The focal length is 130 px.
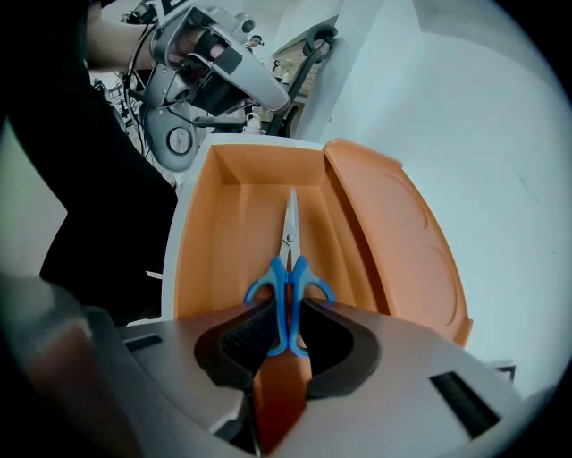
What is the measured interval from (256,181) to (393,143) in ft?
2.050

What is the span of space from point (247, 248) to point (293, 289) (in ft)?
0.213

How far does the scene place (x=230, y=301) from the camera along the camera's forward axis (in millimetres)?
116

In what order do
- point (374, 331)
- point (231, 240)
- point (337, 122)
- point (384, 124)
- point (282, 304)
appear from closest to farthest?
point (374, 331) < point (282, 304) < point (231, 240) < point (384, 124) < point (337, 122)

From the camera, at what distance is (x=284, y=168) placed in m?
0.161

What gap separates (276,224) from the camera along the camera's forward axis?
0.505ft

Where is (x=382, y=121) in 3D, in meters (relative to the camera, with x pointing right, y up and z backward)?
(0.430, 0.497, -0.439)

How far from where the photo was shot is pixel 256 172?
162mm

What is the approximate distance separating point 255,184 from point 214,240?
8.9 centimetres

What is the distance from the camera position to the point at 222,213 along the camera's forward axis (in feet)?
0.496

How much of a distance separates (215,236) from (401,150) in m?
0.681

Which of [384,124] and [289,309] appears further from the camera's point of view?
[384,124]

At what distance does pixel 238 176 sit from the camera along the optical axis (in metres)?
0.163

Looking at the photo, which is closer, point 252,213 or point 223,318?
point 223,318

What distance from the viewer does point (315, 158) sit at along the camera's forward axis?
0.504 feet

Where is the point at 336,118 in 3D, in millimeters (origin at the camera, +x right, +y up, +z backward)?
(240, 548, -530)

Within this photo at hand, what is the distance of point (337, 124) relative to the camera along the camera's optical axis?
1.835 ft

